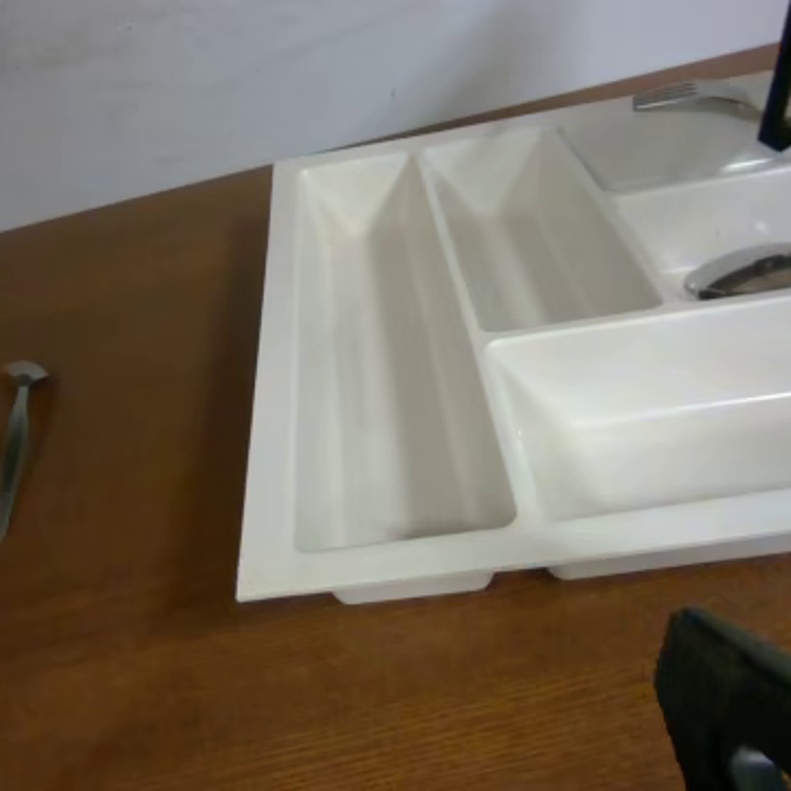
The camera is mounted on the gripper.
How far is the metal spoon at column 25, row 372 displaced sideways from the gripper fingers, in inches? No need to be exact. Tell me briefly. From here, 7 in to the left.
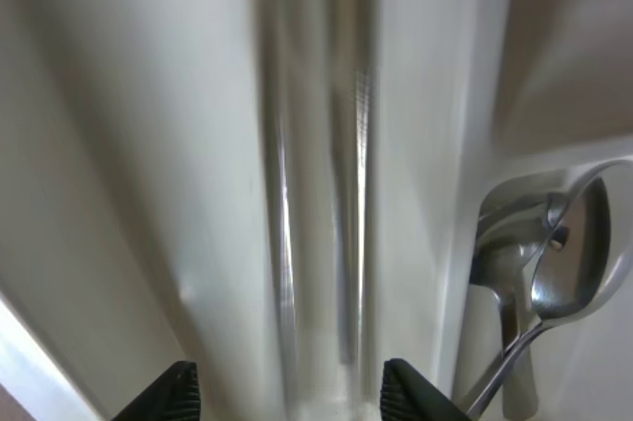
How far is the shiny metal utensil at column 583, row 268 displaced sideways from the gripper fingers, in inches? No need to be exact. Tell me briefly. From here, 4 in to the right.
